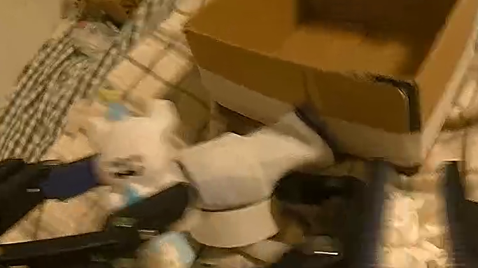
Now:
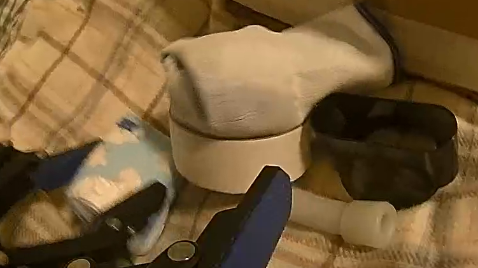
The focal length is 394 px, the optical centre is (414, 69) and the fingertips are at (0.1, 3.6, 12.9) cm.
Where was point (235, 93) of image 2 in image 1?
[220, 181]
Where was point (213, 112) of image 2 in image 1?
[208, 195]
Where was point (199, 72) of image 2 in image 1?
[195, 171]
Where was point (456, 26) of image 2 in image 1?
[364, 121]
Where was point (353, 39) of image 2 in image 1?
[297, 134]
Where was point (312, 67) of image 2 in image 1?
[270, 157]
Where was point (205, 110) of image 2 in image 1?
[202, 195]
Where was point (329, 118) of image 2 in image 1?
[292, 191]
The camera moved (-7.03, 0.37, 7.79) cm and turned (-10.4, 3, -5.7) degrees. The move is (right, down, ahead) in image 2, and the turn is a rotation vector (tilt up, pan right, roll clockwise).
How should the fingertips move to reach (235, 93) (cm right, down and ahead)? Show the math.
In image 1: (220, 181)
Lens distortion: too large to triangulate
Depth by eye ≈ 15.6 cm
Right of the camera ≈ -7.7 cm
Down from the camera ≈ 1.0 cm
From the fingertips = (right, down, depth) - fingertips = (-7.7, 1.0, 15.6) - (0.1, 3.6, 12.9) = (-7.8, -2.6, 2.7) cm
Is that point where the fingertips would close? no
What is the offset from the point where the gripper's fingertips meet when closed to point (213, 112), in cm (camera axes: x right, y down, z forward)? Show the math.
In image 1: (208, 195)
Lens distortion: too large to triangulate
Depth by eye ≈ 15.2 cm
Right of the camera ≈ -8.6 cm
Down from the camera ≈ 1.8 cm
From the fingertips = (right, down, depth) - fingertips = (-8.6, 1.8, 15.2) - (0.1, 3.6, 12.9) = (-8.7, -1.8, 2.3) cm
Is that point where the fingertips would close? no
